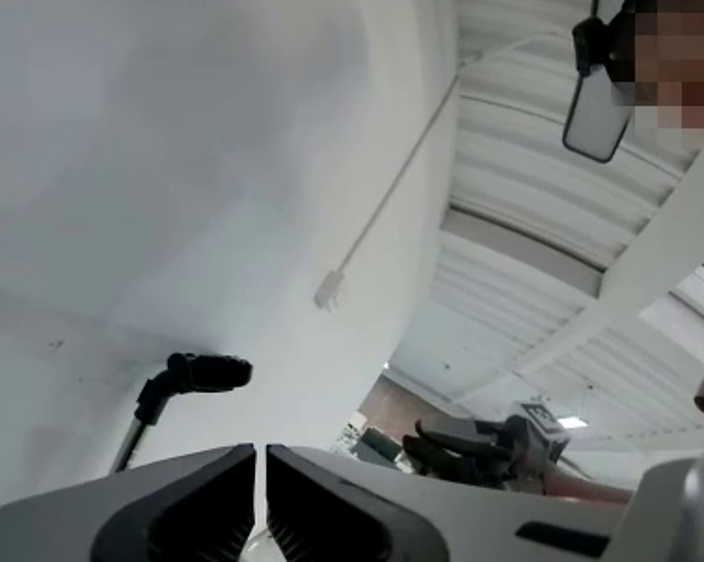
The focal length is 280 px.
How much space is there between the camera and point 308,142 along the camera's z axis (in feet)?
1.59

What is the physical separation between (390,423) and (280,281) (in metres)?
5.88

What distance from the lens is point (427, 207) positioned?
147.0 centimetres

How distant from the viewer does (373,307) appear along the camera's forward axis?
1.30 m

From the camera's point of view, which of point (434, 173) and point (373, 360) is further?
point (373, 360)

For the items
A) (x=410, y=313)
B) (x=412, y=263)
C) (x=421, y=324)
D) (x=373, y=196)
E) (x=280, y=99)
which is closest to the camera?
(x=280, y=99)

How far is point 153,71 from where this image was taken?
0.691 ft

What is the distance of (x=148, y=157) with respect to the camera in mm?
244

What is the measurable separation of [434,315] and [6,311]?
3547 millimetres

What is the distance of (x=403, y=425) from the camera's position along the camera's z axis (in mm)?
5512

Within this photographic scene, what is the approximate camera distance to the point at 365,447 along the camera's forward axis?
12.000ft

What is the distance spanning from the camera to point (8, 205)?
126 mm

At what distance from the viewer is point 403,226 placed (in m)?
1.21

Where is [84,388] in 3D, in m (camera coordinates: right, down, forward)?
(-0.346, 0.143, 0.245)

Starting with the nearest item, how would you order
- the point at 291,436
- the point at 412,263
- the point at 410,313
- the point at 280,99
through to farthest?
the point at 280,99
the point at 291,436
the point at 412,263
the point at 410,313

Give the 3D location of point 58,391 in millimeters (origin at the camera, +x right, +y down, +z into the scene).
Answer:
(-358, 140, 210)

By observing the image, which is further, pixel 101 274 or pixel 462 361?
pixel 462 361

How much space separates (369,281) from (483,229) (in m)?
1.24

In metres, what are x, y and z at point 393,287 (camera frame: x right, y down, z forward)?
(0.216, 0.033, 1.499)

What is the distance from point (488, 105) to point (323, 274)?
1.29 meters

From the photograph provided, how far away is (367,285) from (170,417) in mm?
821

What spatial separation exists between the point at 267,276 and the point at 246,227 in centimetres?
12.7

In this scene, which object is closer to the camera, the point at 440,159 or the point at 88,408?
the point at 88,408
